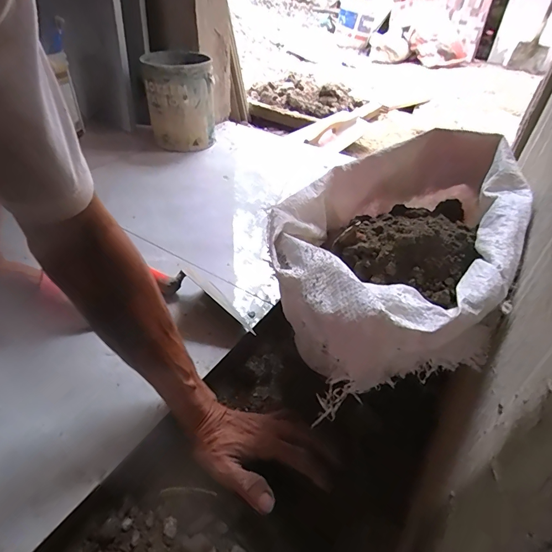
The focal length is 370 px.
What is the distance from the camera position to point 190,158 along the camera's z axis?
3.258 ft

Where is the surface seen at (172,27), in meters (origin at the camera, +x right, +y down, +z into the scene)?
(-0.272, -0.651, 0.983)

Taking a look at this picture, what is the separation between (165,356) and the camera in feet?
1.23

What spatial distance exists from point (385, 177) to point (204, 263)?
0.32 metres

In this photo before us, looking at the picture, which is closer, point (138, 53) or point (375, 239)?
point (375, 239)

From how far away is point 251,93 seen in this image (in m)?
1.49

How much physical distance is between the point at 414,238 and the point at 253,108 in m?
1.23

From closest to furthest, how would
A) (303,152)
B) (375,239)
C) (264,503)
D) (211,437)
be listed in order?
(264,503) → (211,437) → (375,239) → (303,152)

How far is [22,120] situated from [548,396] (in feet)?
1.08

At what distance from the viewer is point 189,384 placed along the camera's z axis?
39.8 cm

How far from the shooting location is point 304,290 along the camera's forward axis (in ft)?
1.12

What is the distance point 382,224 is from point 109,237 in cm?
31.9

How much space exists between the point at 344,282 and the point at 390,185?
287 millimetres

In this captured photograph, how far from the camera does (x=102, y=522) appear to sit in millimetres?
374

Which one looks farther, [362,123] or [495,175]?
[362,123]

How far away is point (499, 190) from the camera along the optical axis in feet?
1.34

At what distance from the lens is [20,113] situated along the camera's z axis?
23.8 cm

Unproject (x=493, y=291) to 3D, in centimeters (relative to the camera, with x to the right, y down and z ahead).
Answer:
(17.3, 1.2, 29.8)

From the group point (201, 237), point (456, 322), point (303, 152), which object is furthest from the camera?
point (303, 152)

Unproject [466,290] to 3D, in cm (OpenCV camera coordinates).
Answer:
(15.3, 1.2, 30.1)

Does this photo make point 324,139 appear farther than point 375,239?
Yes

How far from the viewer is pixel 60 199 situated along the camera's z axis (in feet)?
0.92

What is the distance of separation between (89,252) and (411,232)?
33.0 centimetres
